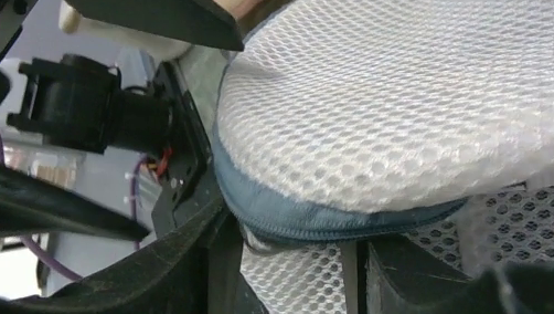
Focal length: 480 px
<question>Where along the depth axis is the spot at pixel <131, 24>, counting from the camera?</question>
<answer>17.1 cm</answer>
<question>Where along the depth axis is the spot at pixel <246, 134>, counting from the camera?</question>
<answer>12.8 cm</answer>
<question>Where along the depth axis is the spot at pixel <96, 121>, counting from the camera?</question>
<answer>45.9 cm</answer>
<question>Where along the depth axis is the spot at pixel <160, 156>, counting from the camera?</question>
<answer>52.4 cm</answer>
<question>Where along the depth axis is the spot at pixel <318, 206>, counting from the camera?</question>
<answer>10.3 cm</answer>
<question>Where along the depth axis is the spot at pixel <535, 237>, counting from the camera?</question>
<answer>12.1 cm</answer>
